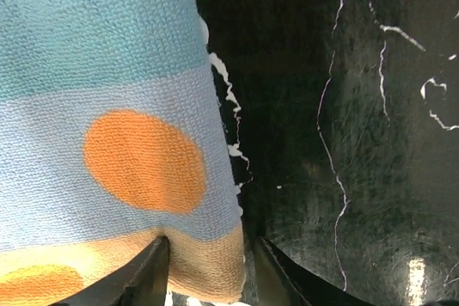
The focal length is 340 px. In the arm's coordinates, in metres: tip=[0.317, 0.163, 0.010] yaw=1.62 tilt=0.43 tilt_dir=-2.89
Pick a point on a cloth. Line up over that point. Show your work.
Cloth: pixel (82, 146)
Spot straight below the gripper: (210, 246)
Error right in the image: about -0.044 m
Error up in the image: about 0.049 m
Image right, in the arm's axes = (cos(yaw), sin(yaw)) = (cos(1.62), sin(1.62)) = (-0.049, 0.999)
Image up, in the arm's axes = (-sin(yaw), cos(yaw)) = (-0.999, -0.049)
Move = error right * image right + error up * image up = -0.044 * (-0.049, 0.999) + 0.049 * (-0.999, -0.049) = (-0.047, -0.046) m
Target = tip + move = (0.317, 0.163) + (-0.047, -0.046) = (0.270, 0.117) m
Length of the move = sqrt((-0.047)^2 + (-0.046)^2) = 0.066 m
Lined up already (within 0.02 m)? 0.066 >= 0.02, so no
